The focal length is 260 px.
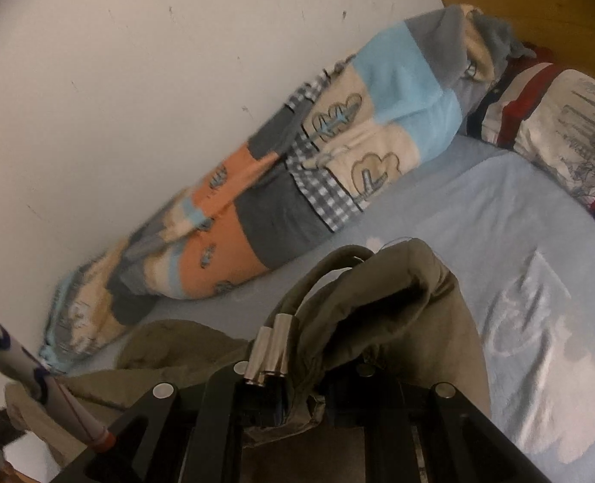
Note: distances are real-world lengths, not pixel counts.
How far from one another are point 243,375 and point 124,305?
0.597 metres

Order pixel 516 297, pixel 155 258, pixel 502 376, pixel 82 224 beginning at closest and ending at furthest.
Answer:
pixel 502 376 → pixel 516 297 → pixel 155 258 → pixel 82 224

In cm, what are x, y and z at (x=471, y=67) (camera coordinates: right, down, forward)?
(29.9, -30.3, 30.2)

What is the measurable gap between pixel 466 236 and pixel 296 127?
363 mm

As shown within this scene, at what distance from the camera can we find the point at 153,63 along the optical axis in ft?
1.978

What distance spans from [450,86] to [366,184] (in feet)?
0.772

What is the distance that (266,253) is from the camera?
41.5cm

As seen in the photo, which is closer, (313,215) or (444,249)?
(444,249)

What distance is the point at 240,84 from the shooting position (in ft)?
2.334

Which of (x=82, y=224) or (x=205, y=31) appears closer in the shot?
(x=205, y=31)

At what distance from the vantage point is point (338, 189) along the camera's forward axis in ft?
1.286

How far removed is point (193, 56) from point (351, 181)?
2.233 feet

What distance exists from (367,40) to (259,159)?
0.631 m

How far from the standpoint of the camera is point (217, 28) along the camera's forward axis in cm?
58.2

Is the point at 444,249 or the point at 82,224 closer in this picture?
the point at 444,249

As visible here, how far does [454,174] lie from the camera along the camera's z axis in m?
0.386

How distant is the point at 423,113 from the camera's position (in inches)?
13.61

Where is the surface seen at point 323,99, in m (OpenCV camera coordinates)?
(0.048, -0.271, 0.446)

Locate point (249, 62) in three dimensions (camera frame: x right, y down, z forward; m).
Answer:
(-0.151, -0.565, 0.673)

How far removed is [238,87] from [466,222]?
0.749 m

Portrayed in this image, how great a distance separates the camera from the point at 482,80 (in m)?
0.320

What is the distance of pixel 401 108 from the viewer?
0.352 m

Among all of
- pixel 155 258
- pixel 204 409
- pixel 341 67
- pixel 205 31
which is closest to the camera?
pixel 204 409
